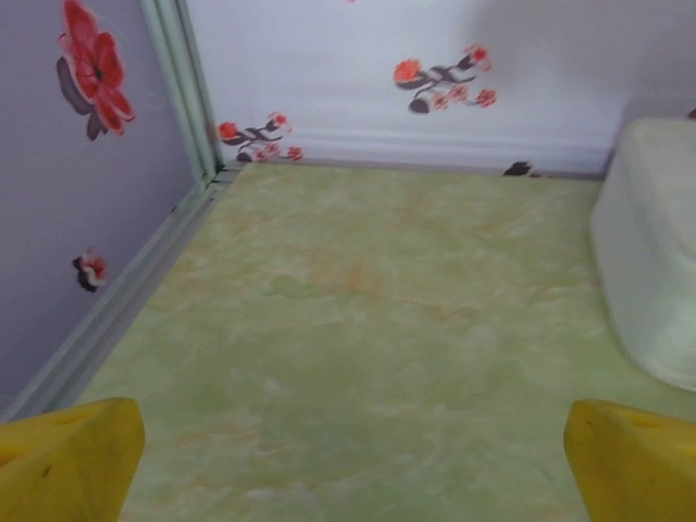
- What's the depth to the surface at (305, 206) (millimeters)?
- 467 mm.
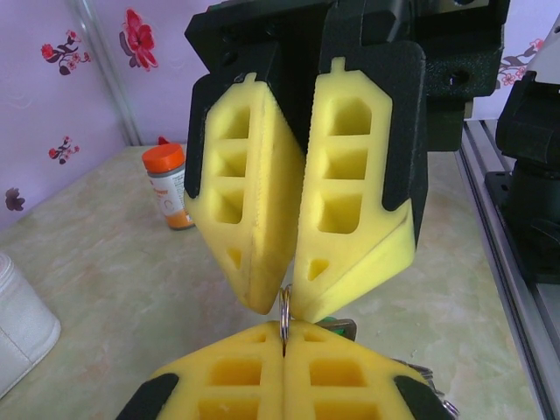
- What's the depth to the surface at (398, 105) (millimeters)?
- 78 mm.
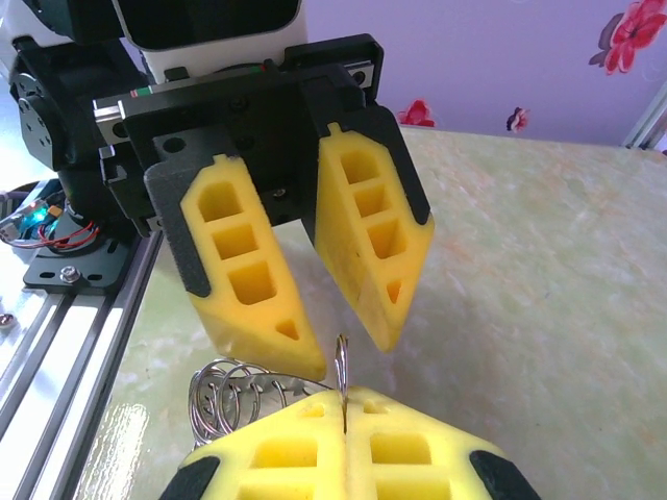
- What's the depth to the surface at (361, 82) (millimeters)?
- 154 mm.
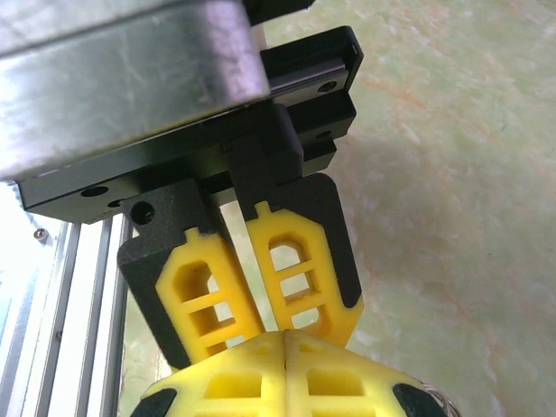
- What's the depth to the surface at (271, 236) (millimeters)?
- 93 mm.
